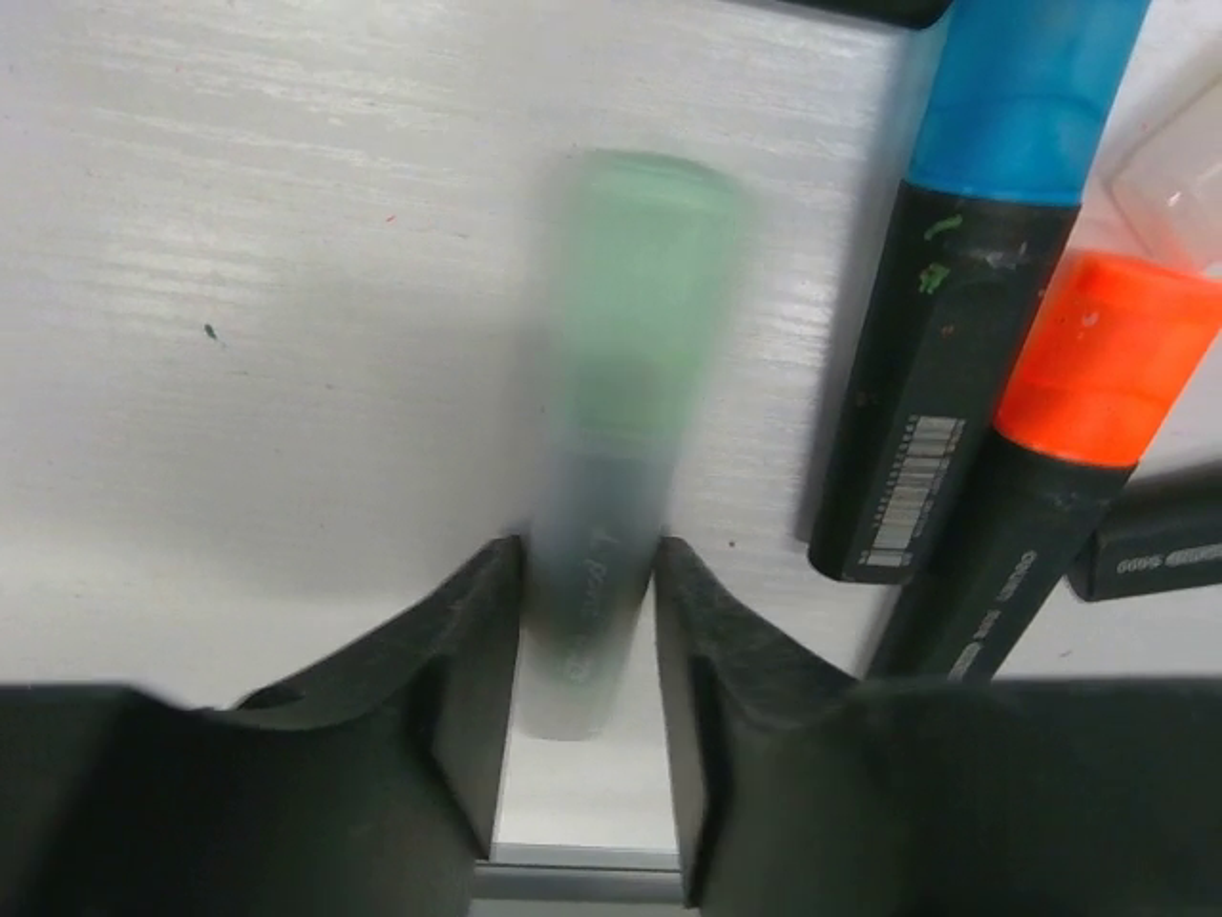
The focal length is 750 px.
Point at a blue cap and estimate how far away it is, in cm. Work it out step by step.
Pixel: (1033, 67)
Edges: (940, 68), (1108, 113)
Size in the image = √((1108 - 940)² + (113 - 68)²) = 174 px
Actual size ≈ 2.4 cm
Depth = focal length · actual size / size in the image = 750 · 2.4 / 174 = 10.3 cm
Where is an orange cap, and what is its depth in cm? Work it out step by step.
Pixel: (1127, 325)
Edges: (1067, 459), (1153, 265)
Size in the image = √((1153 - 1067)² + (459 - 265)²) = 212 px
Actual size ≈ 3.3 cm
Depth = focal length · actual size / size in the image = 750 · 3.3 / 212 = 11.7 cm
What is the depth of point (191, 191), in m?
0.113
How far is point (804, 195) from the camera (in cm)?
11.8
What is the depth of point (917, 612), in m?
0.152
